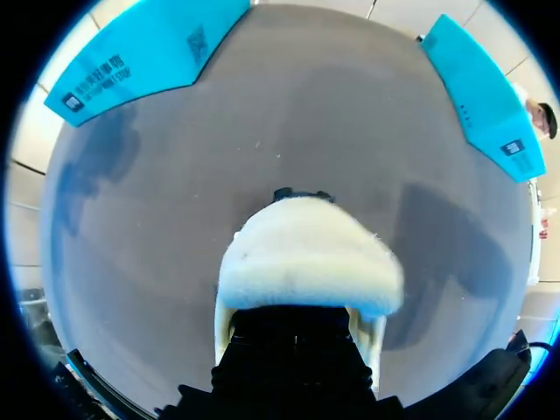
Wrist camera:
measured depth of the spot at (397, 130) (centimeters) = 16.7
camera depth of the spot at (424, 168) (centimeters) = 16.5
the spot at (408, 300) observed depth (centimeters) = 14.9
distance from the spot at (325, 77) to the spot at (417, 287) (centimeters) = 25.5
